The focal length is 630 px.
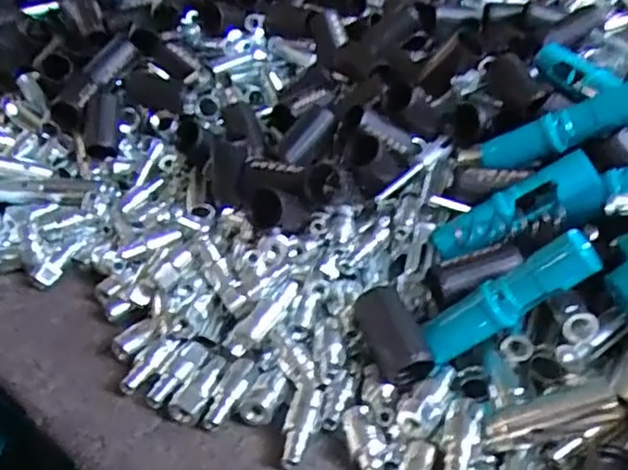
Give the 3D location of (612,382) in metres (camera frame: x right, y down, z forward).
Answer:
(0.177, 0.087, 0.373)

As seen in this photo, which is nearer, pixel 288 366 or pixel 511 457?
pixel 511 457

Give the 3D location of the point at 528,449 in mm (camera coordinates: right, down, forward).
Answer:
(123, 123, 362)

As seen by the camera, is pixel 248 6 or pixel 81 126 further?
pixel 248 6

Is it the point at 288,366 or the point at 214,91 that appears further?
the point at 214,91

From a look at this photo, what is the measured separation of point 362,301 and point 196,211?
0.201 meters

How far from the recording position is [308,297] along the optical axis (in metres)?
0.460

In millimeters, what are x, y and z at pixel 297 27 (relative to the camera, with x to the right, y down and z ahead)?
(-19, -238, 722)

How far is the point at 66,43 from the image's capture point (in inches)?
28.18

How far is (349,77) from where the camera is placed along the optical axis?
654 mm

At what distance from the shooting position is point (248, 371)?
0.437 metres

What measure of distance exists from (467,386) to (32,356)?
321mm

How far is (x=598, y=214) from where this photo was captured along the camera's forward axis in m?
0.448

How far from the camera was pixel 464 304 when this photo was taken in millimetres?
414

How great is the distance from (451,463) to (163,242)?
30.3 centimetres

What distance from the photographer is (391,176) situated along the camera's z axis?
1.812ft

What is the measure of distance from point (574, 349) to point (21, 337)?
41.3 centimetres

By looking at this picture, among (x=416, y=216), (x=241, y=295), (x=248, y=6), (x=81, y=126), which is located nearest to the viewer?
(x=241, y=295)

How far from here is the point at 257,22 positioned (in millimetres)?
704

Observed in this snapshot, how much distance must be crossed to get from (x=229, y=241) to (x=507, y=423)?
26.0 centimetres

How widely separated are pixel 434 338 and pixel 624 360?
0.376 ft

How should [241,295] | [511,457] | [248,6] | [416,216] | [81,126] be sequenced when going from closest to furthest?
[511,457] → [241,295] → [416,216] → [81,126] → [248,6]

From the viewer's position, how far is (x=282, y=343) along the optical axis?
441mm
